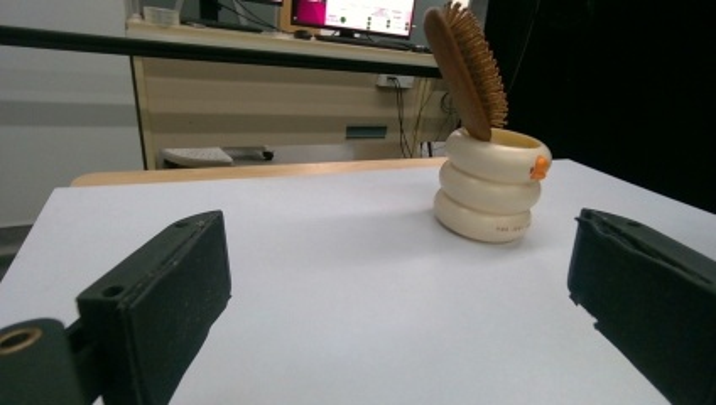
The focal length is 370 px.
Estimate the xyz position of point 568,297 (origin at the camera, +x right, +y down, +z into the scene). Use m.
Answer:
(0.174, 0.079, 0.303)

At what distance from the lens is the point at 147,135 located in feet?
4.317

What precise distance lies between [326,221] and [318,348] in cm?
16.7

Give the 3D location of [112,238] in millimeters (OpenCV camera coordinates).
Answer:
(-203, 30, 300)

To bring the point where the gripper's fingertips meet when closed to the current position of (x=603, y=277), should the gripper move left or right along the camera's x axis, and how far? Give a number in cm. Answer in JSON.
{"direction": "right", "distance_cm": 4.5}

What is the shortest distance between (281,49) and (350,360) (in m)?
1.344

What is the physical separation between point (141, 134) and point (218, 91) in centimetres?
31.0

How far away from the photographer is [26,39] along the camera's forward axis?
32.57 inches

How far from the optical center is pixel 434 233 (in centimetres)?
37.7

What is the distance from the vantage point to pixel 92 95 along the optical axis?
1.167 metres

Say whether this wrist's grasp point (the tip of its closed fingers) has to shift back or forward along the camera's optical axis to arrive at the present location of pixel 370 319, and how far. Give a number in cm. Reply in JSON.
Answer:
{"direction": "forward", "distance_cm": 13.8}

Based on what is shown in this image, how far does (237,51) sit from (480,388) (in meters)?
1.061

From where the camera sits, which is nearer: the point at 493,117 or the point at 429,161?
the point at 493,117

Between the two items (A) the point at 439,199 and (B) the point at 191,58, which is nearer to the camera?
(A) the point at 439,199

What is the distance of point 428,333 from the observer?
9.72 inches

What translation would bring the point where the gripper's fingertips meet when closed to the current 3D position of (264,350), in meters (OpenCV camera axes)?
(-0.066, 0.080, 0.103)

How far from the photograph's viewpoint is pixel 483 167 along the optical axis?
0.339 meters

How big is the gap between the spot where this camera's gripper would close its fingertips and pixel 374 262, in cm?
20.8

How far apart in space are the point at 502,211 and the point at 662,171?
49.03 inches

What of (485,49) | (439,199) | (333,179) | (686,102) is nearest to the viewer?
(485,49)

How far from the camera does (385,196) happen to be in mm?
450

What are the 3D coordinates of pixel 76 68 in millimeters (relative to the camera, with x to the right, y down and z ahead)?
(-874, -417, 1126)

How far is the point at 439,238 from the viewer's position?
0.369 meters

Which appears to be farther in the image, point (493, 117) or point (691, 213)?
point (691, 213)

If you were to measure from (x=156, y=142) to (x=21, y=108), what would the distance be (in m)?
0.374

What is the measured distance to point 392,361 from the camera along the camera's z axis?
0.220 m

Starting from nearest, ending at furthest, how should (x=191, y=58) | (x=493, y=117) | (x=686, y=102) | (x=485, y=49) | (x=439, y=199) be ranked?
(x=485, y=49), (x=493, y=117), (x=439, y=199), (x=191, y=58), (x=686, y=102)
